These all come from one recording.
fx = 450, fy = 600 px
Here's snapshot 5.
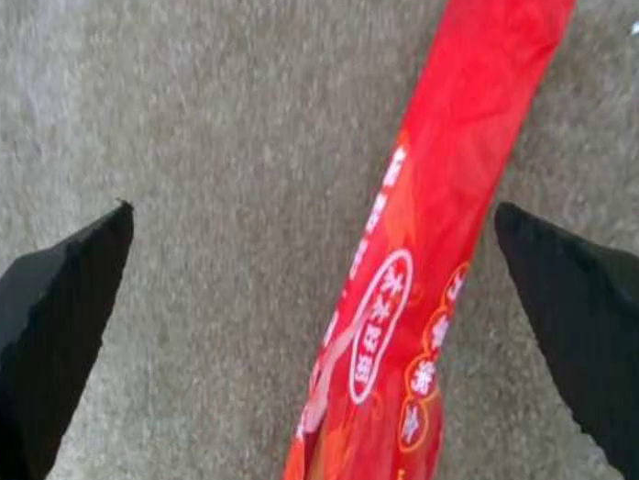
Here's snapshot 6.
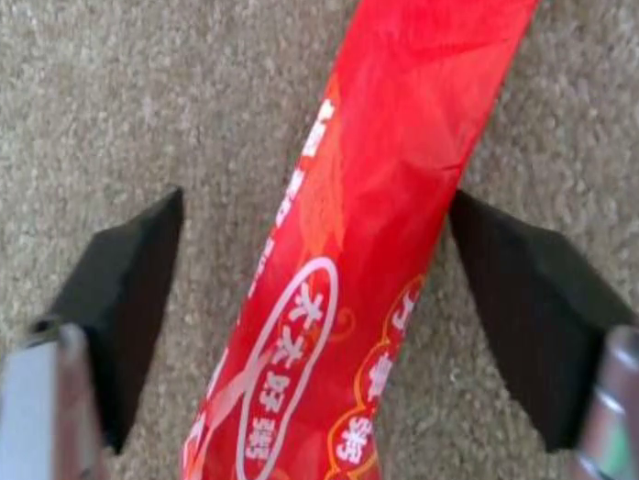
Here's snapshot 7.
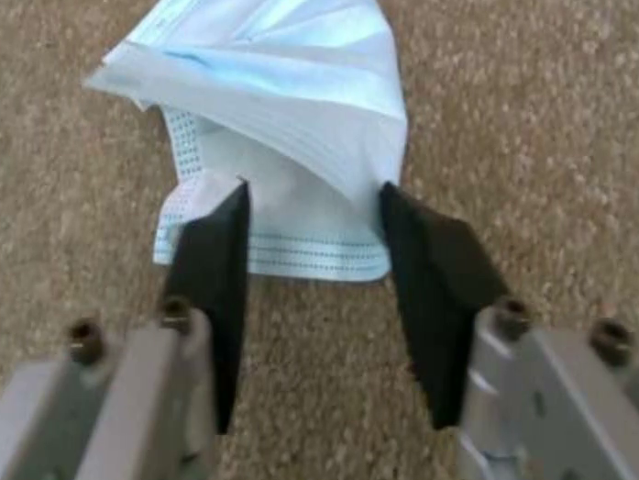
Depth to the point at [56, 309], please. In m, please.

Its depth is about 0.161 m.

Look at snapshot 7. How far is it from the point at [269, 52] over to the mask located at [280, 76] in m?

They're about 0.008 m apart.

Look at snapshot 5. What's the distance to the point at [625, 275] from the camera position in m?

Roughly 0.091 m from the viewpoint.

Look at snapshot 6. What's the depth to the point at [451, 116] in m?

The point at [451, 116] sits about 0.117 m away.

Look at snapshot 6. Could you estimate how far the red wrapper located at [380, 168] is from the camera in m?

Roughly 0.115 m.

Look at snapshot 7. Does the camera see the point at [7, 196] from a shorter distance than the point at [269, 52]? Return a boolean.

false

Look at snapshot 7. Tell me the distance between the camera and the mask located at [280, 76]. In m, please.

About 0.145 m from the camera.

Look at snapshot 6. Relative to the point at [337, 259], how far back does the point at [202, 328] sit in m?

The gap is 0.035 m.

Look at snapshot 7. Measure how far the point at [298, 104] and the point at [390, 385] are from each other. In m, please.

Somewhere around 0.073 m.

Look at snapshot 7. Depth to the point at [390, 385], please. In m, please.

Depth: 0.146 m.

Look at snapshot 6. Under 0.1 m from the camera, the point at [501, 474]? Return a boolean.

false

